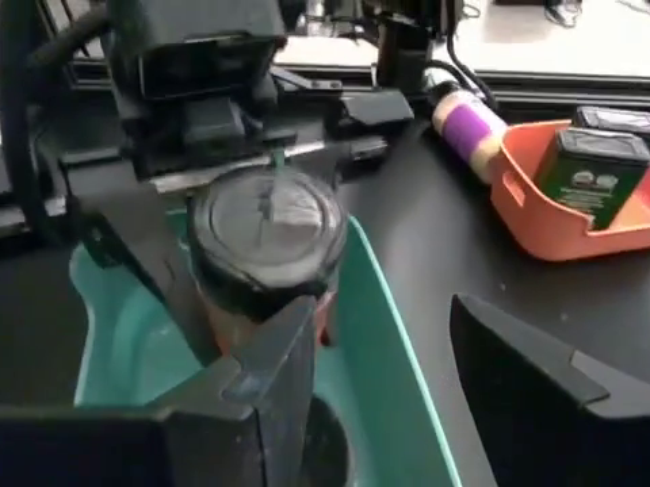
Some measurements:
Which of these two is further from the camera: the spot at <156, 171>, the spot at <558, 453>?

spot at <156, 171>

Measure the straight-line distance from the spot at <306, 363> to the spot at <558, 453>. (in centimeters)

4.8

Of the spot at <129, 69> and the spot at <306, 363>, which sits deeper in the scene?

spot at <129, 69>

